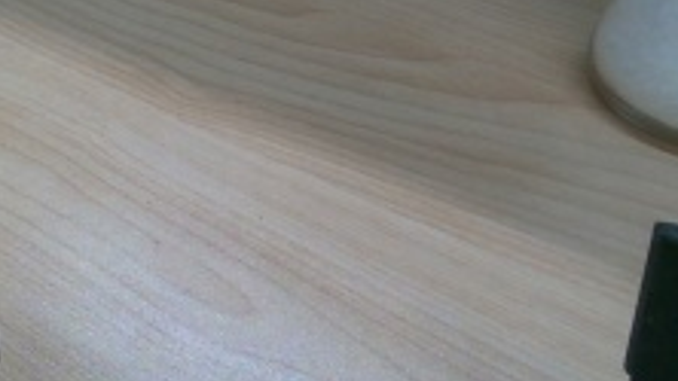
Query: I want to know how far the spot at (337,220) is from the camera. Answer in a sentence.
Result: The spot at (337,220) has a depth from the camera of 12.7 centimetres.
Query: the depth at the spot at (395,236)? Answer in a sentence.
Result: Measured from the camera, the spot at (395,236) is 12.6 centimetres away.
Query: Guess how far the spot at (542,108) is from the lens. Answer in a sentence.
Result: Along the camera's viewing axis, the spot at (542,108) is 16.5 centimetres out.
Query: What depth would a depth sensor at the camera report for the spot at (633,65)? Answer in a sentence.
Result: The camera sees the spot at (633,65) at a depth of 15.2 centimetres.
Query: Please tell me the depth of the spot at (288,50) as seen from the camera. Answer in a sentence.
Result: Along the camera's viewing axis, the spot at (288,50) is 16.8 centimetres out.
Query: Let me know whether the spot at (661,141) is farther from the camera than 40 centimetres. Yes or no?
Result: No.
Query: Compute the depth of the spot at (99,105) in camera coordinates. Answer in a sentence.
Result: The distance between the camera and the spot at (99,105) comes out to 14.1 centimetres.
